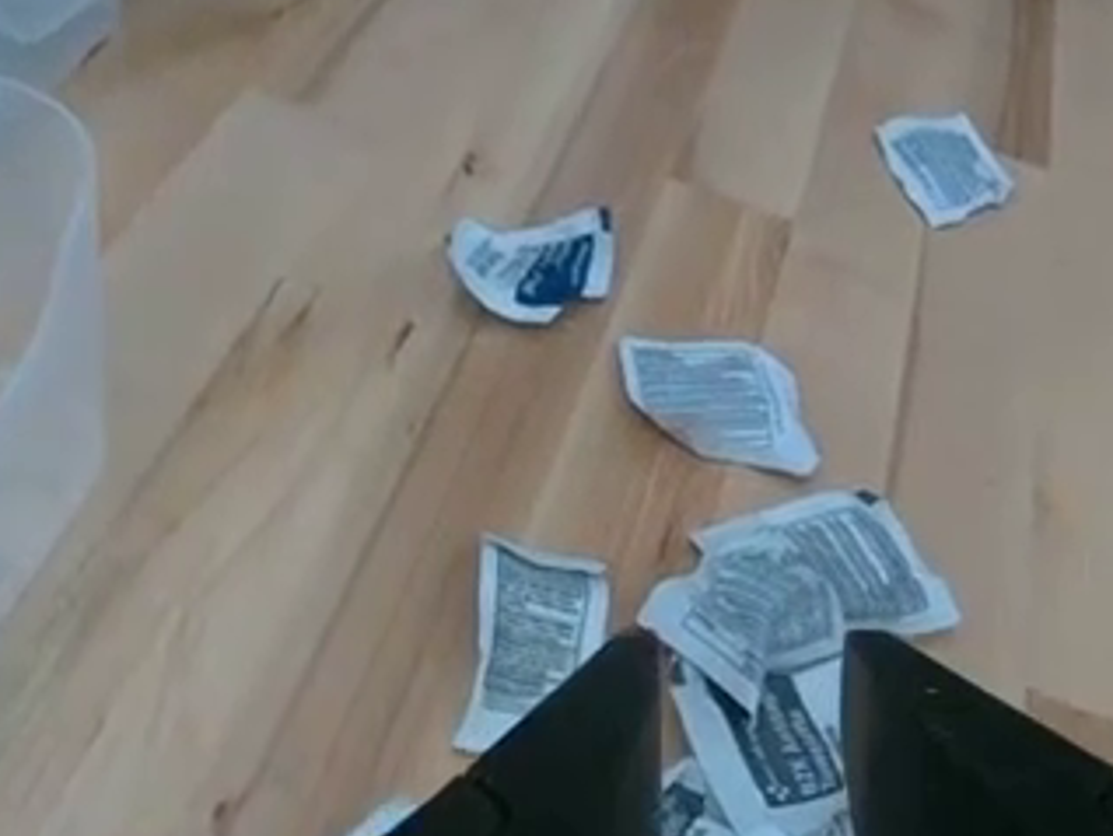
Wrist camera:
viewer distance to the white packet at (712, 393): 0.311 m
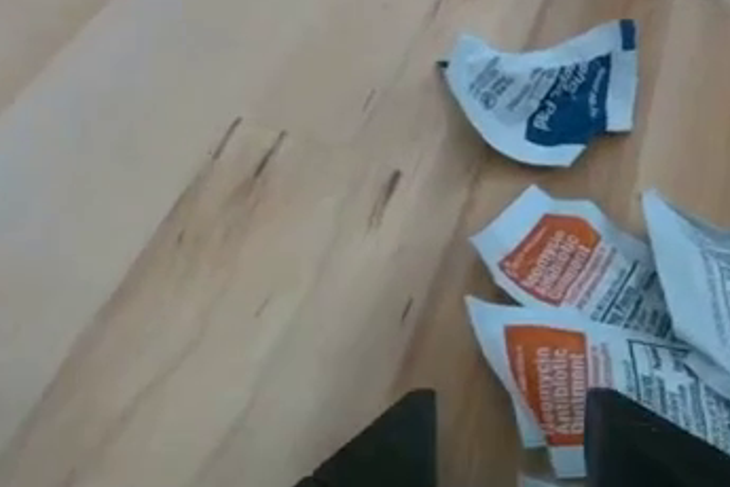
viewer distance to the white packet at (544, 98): 0.157 m
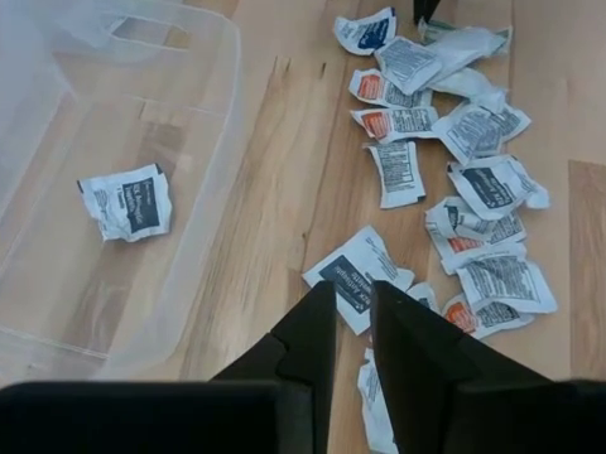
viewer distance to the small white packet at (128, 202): 0.259 m
